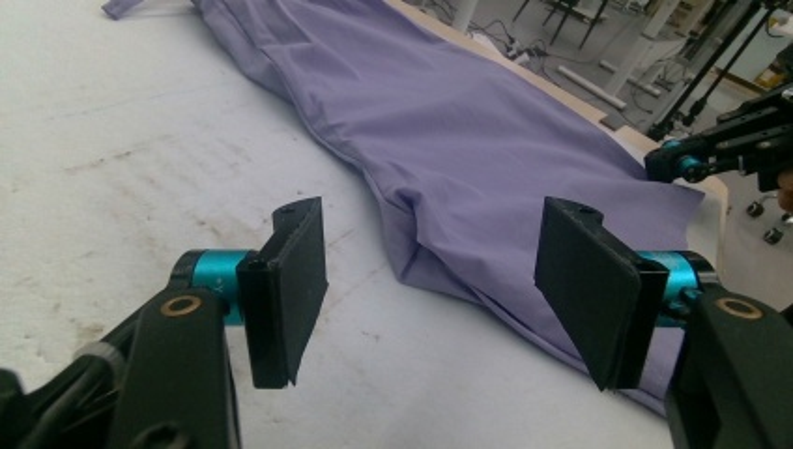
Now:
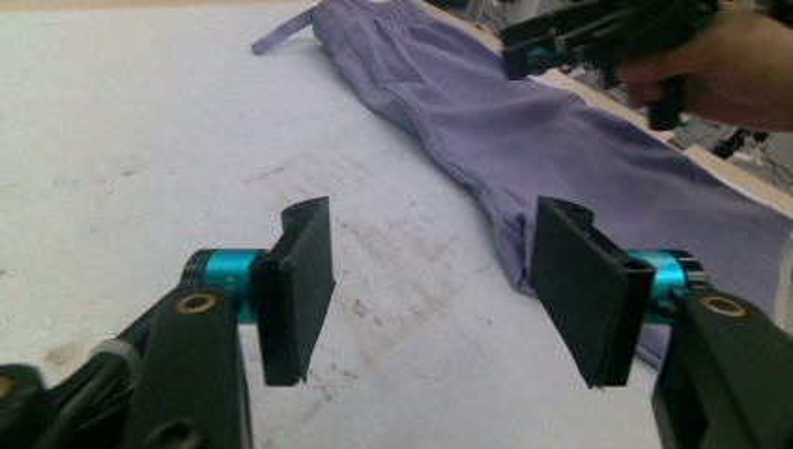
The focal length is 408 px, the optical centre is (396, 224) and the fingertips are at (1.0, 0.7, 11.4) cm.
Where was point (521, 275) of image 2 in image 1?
[406, 265]
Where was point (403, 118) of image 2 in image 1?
[280, 86]
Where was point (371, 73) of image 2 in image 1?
[247, 34]
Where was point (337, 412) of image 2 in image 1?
out of view
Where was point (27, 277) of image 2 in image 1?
out of view
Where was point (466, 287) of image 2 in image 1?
[358, 291]
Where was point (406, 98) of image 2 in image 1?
[285, 61]
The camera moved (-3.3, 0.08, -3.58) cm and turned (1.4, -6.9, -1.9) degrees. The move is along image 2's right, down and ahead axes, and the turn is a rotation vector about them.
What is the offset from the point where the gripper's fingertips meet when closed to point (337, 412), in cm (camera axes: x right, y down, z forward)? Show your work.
In image 1: out of view, so can't triangulate
Depth by eye ≈ 14.6 cm
Right of the camera = (x − centre x) × depth ÷ focal length = (337 − 396) × 14.6 ÷ 408 = -2.1 cm
Down from the camera = (y − centre y) × depth ÷ focal length = (412 − 224) × 14.6 ÷ 408 = 6.7 cm
From the fingertips = (right, down, depth) − fingertips = (-2.1, 6.7, 14.6) − (1.0, 0.7, 11.4) = (-3.1, 6.0, 3.2) cm
Between the fingers? no
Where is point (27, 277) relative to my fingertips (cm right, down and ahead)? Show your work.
In image 1: out of view, so can't triangulate
Depth by eye ≈ 15.4 cm
Right of the camera ≈ -14.1 cm
Down from the camera ≈ 2.0 cm
From the fingertips = (right, down, depth) − fingertips = (-14.1, 2.0, 15.4) − (1.0, 0.7, 11.4) = (-15.1, 1.3, 4.0) cm
Between the fingers? no
